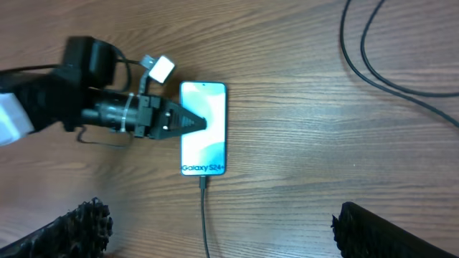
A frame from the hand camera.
(1) how far do the fingers have to go forward to get to the phone seen at (204, 149)
Solution: 27.7 cm
(2) Tell me the sideways offset of the phone seen at (204, 149) relative to the end effector.
Solution: 4.2 cm to the left
